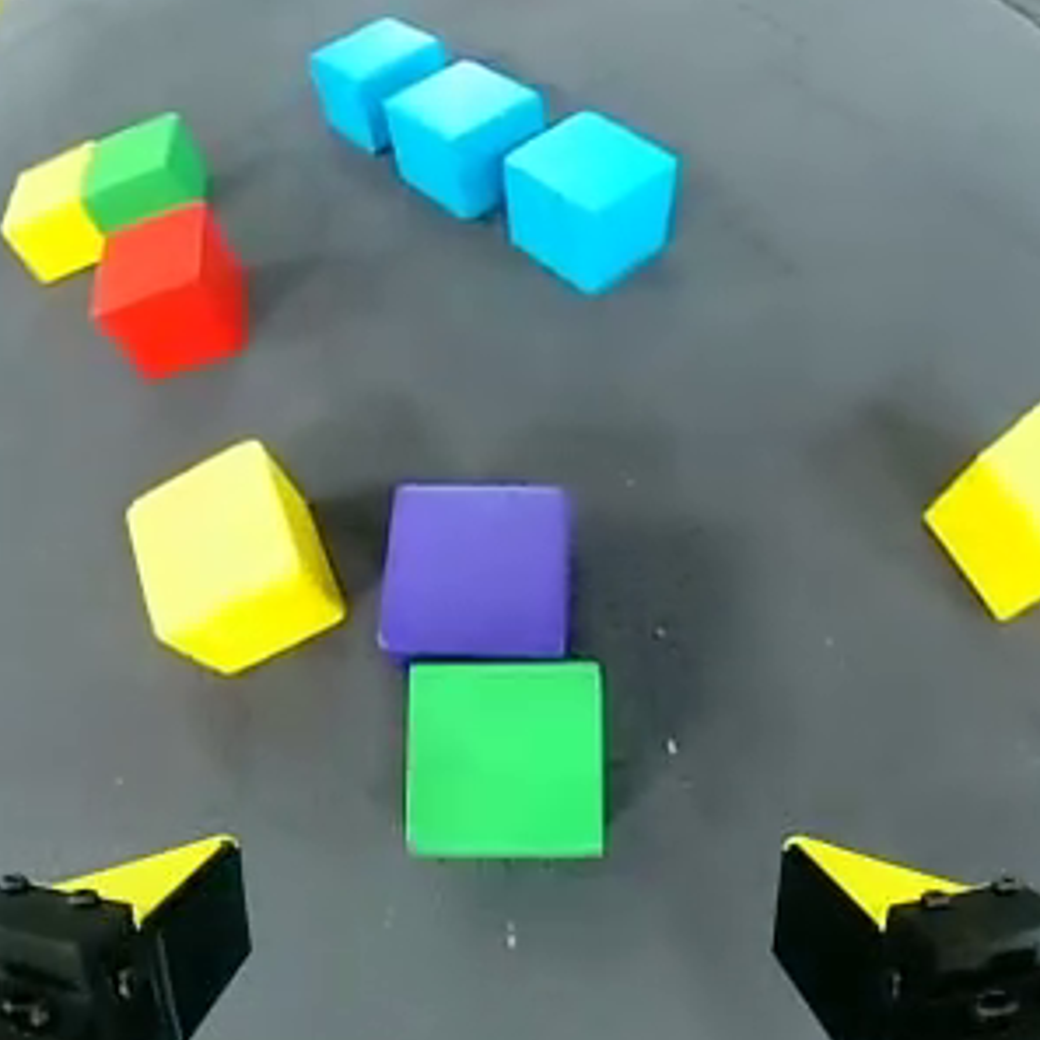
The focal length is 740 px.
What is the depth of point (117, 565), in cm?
15.6
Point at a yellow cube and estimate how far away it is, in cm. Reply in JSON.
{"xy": [239, 583], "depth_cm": 12.0}
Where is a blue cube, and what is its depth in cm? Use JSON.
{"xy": [590, 180], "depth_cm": 14.7}
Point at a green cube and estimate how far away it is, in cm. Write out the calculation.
Position in the image: (502, 737)
Edge pixels: (407, 759), (600, 759)
Apparent span = 600 - 407 = 193 px
Physical span ~ 2.9 cm
Depth = focal length * physical span / apparent span = 740 * 2.9 / 193 = 11.1 cm
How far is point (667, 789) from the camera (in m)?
0.136
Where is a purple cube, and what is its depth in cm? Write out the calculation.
Position in the image: (481, 555)
Edge pixels: (386, 572), (569, 572)
Apparent span = 569 - 386 = 183 px
Physical span ~ 3.0 cm
Depth = focal length * physical span / apparent span = 740 * 3.0 / 183 = 12.1 cm
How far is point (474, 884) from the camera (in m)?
0.132
